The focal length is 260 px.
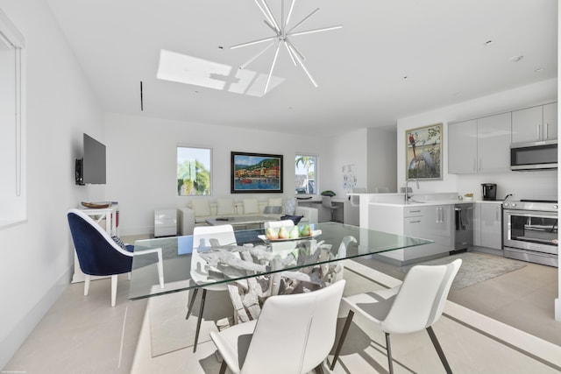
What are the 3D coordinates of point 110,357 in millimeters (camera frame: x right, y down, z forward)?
(-1071, 1080, 1635)

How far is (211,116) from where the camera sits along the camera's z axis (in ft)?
20.0

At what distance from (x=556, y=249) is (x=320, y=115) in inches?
177

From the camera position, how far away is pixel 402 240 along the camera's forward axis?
2.06m

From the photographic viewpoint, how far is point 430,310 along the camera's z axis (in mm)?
1312

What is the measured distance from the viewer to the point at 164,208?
6035 mm

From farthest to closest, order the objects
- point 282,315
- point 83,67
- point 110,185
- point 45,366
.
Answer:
point 110,185, point 83,67, point 45,366, point 282,315

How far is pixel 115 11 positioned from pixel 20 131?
4.66 ft

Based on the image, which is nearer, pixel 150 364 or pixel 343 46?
pixel 150 364

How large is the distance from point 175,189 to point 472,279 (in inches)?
236

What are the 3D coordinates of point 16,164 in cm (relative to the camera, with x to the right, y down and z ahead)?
(-187, -16, 183)

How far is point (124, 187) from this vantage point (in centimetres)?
590

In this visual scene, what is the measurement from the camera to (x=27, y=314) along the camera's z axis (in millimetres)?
1874

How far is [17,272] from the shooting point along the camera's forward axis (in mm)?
1764

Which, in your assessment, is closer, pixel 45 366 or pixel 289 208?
pixel 45 366

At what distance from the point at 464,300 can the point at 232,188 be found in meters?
5.61

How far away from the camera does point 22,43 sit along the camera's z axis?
6.17 feet

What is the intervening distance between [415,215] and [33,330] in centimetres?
431

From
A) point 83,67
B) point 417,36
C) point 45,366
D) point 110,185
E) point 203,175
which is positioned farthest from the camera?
point 203,175

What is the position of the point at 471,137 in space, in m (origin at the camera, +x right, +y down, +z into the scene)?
(3.42, -0.88, 4.65)

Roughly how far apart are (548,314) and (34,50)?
4.84 metres

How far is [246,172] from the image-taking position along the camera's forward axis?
7.26 m
